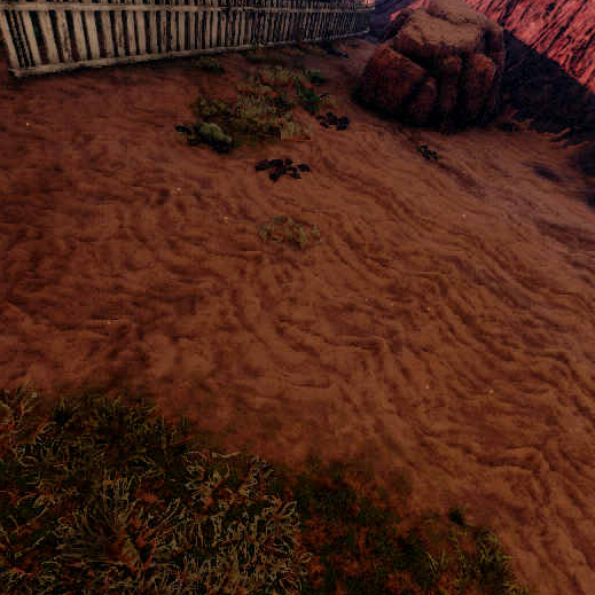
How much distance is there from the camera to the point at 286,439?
2348mm

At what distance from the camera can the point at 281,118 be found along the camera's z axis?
620cm

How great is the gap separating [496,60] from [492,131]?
4.88 feet

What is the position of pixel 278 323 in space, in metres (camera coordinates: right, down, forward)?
(-0.15, 0.22, 3.03)

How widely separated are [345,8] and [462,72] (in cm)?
722

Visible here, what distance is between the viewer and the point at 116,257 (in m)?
3.21

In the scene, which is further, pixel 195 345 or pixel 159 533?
pixel 195 345

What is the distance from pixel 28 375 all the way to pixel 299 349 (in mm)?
1745

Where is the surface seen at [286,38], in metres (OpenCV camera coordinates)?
(-0.29, -7.17, 10.37)

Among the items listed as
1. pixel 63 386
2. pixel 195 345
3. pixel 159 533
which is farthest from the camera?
pixel 195 345

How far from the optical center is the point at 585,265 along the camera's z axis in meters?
5.03

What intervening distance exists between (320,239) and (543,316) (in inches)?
101

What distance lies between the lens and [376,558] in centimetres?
196

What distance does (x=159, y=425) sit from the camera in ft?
7.38

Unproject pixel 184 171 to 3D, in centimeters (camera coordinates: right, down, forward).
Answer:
(-134, -150, 447)

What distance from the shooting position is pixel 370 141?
6.58 meters

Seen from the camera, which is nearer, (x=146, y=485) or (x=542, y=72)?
(x=146, y=485)

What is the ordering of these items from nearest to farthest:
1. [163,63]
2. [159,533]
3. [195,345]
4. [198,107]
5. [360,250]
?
[159,533] < [195,345] < [360,250] < [198,107] < [163,63]

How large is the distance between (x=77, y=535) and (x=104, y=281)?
5.95 ft

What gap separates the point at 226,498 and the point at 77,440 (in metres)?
0.90

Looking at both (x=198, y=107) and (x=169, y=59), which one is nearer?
(x=198, y=107)

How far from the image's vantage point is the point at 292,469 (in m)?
2.22

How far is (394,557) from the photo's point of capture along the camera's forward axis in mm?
1971
